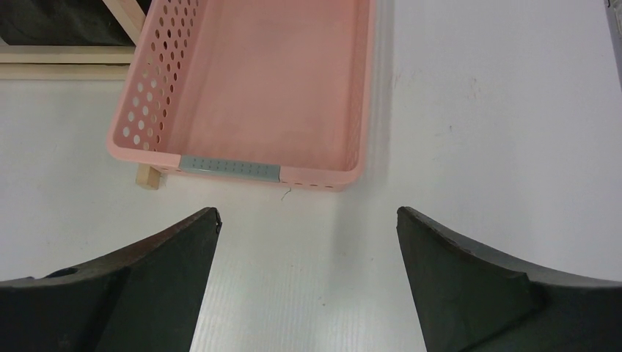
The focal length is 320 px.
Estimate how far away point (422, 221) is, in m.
0.119
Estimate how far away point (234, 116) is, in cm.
35.0
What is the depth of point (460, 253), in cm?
8.9
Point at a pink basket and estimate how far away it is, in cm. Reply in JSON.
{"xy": [245, 100], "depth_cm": 35.7}
